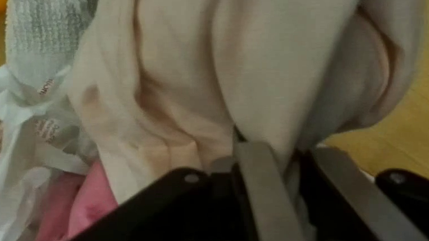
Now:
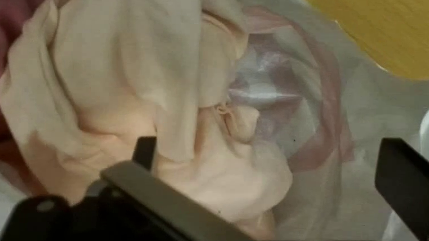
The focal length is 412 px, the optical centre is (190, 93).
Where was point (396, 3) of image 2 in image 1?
out of view
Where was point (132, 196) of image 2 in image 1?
on the gripper
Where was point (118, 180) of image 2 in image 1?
on the gripper
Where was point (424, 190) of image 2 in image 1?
on the gripper
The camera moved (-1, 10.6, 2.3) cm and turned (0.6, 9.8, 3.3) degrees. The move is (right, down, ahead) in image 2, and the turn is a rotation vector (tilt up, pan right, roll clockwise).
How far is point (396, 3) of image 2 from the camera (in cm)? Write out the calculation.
In image 1: out of view, so can't triangulate
Depth by eye ≈ 37.8 cm
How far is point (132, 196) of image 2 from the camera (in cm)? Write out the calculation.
In image 1: it moves with the camera, so can't triangulate
Depth by eye ≈ 10.4 cm
